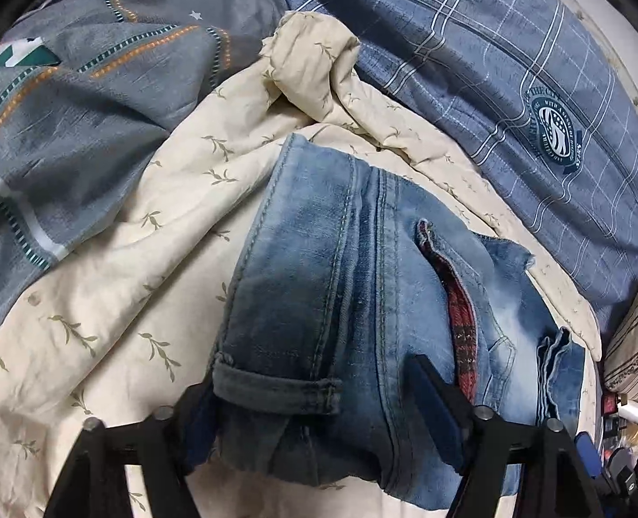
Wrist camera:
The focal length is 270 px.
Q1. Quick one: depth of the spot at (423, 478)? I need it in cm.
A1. 8.2 centimeters

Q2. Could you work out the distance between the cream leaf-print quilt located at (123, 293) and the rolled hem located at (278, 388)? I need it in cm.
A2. 8.3 centimeters

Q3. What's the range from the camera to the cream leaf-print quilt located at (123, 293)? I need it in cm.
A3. 9.9 centimeters

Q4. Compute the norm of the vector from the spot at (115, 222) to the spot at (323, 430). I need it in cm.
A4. 14.6 centimeters

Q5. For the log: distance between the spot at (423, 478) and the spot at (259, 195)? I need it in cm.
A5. 18.3 centimeters

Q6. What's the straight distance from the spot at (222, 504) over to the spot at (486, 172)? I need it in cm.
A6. 44.9 centimeters

